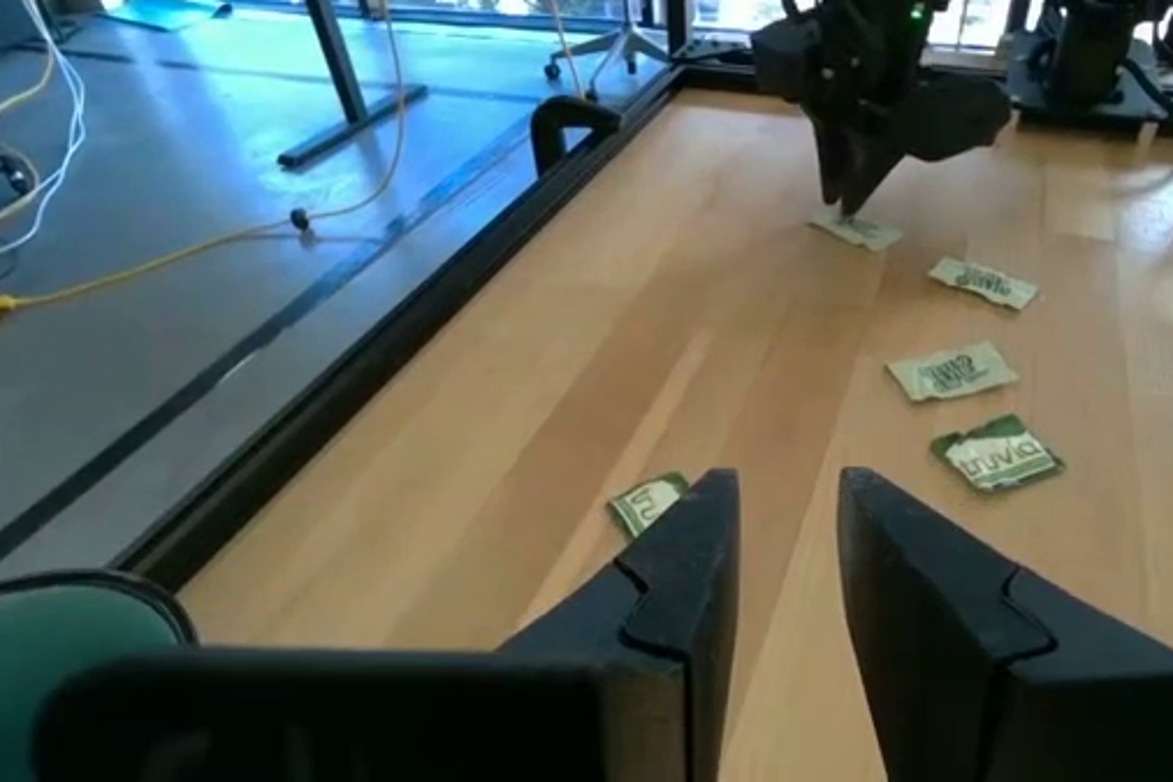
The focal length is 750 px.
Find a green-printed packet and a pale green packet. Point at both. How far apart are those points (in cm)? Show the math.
Green-printed packet: pixel (995, 453), depth ≈ 35.6 cm
Pale green packet: pixel (638, 502), depth ≈ 34.0 cm
Offset across the image ≈ 16.9 cm
Depth offset = 35.6 - 34.0 = 1.6 cm
Total distance = sqrt(offset across the image^2 + depth offset^2) = sqrt(16.9^2 + 1.6^2) = 17.0 cm
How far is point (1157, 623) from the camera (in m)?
0.29
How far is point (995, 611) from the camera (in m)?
0.07
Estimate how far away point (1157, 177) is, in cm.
56.9
